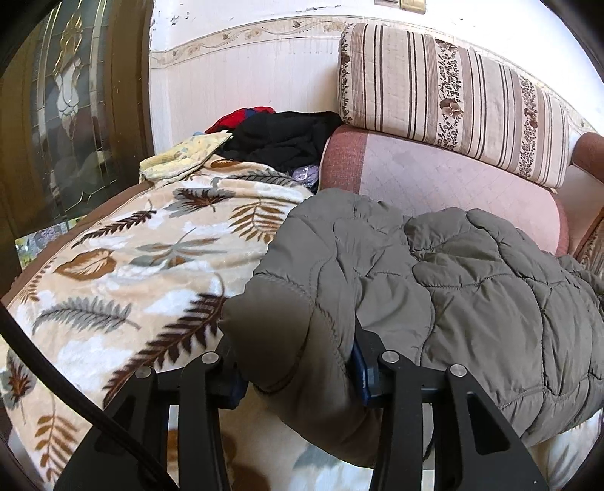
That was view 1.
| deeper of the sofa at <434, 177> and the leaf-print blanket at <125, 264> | the sofa |
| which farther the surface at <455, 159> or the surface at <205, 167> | the surface at <205, 167> |
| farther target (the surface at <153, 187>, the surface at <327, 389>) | the surface at <153, 187> |
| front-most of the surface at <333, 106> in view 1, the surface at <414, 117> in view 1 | the surface at <414, 117> in view 1 |
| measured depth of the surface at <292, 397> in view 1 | 82 millimeters |
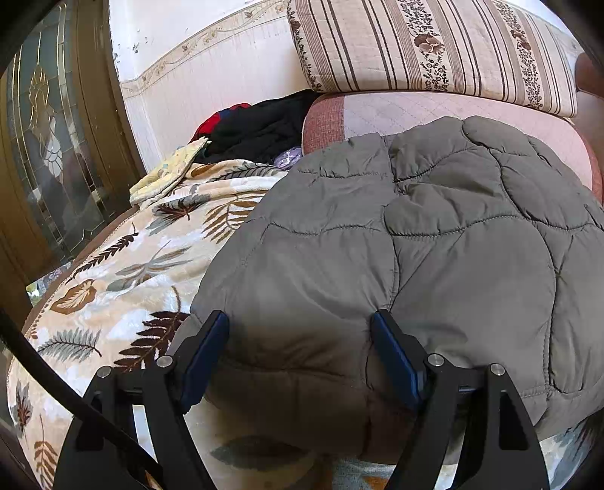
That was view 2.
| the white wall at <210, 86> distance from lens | 642 millimeters |
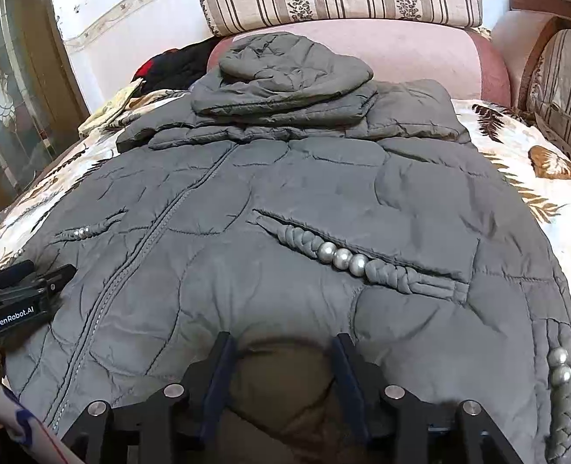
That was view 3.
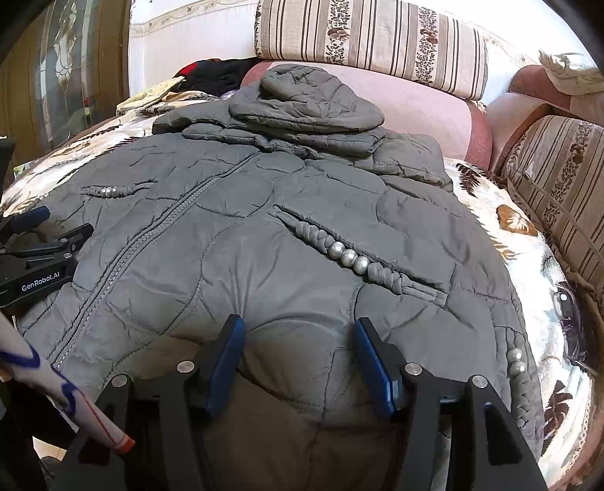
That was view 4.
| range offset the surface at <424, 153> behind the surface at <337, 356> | 207 millimeters |
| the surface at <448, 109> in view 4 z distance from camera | 507 millimeters |
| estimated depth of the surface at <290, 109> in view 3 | 276 millimeters |
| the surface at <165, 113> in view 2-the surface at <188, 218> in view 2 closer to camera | the surface at <188, 218> in view 2 |
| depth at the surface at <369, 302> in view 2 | 111 millimeters |
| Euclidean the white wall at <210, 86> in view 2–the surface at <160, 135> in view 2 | 388 millimeters |
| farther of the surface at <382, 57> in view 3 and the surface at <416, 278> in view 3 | the surface at <382, 57> in view 3 |
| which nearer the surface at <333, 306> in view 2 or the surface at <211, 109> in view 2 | the surface at <333, 306> in view 2 |
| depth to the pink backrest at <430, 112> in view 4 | 516 millimeters |
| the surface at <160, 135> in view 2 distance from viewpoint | 841 millimeters |
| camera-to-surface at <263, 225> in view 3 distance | 166 millimeters |
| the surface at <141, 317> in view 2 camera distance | 206 millimeters |
